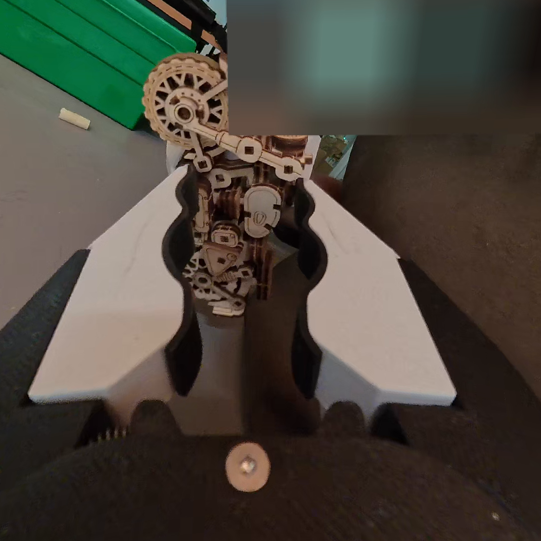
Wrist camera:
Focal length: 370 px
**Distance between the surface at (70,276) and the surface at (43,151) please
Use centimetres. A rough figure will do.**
23 cm.

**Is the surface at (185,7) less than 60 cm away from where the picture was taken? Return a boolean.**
False

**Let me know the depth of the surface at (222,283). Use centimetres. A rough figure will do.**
17 cm.

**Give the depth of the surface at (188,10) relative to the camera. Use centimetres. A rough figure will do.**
133 cm.

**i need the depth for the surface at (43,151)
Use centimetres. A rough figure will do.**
26 cm.

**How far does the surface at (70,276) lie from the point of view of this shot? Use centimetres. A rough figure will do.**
9 cm.

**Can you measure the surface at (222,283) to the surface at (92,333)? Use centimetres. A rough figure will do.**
10 cm.

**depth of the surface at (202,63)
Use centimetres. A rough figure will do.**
12 cm.

